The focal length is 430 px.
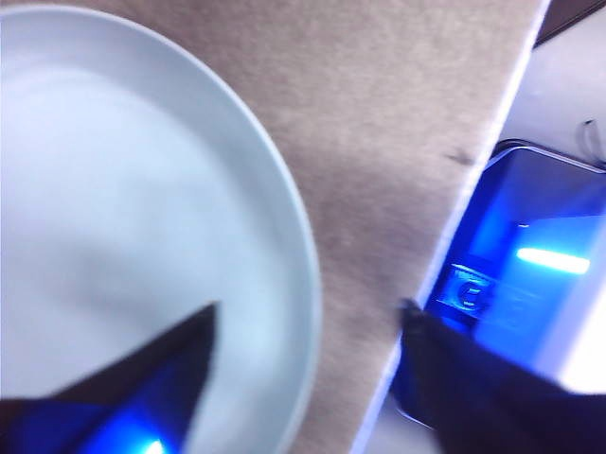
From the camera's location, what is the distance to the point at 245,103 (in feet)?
0.537

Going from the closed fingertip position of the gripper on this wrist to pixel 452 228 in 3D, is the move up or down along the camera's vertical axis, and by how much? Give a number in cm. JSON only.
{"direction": "up", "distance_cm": 2.7}

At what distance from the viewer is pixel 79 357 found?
17.7 centimetres

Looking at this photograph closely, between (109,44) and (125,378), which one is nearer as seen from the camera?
(125,378)

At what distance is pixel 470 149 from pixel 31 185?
0.173 m

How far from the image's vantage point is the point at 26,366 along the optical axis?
18.0 centimetres

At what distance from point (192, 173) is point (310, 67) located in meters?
0.059

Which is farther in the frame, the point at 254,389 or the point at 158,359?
the point at 254,389

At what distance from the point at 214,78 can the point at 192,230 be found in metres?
0.057

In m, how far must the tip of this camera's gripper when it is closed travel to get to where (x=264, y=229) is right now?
0.043

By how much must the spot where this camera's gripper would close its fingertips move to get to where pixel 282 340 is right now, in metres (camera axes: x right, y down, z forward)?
(-0.010, 0.016, 0.029)

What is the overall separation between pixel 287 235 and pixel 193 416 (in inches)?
2.87

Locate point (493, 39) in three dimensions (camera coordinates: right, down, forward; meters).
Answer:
(0.062, -0.064, 0.146)

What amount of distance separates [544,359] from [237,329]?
18.2 cm

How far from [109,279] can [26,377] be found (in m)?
0.057

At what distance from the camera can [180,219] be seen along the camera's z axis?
16.7cm

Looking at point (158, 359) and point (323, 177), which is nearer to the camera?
point (158, 359)

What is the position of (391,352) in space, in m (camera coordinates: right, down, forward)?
(0.030, 0.046, 0.159)

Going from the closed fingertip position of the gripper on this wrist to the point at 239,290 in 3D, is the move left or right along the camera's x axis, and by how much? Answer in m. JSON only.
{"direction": "left", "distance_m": 0.027}

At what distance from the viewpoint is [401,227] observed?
0.156 metres

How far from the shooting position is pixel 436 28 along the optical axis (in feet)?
0.491

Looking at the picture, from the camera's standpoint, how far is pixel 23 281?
18.0 cm

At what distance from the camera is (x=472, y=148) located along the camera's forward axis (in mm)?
149

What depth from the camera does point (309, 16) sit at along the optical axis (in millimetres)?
158

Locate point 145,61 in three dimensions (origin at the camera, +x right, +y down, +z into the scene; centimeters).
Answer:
(-6.0, -6.1, 15.9)
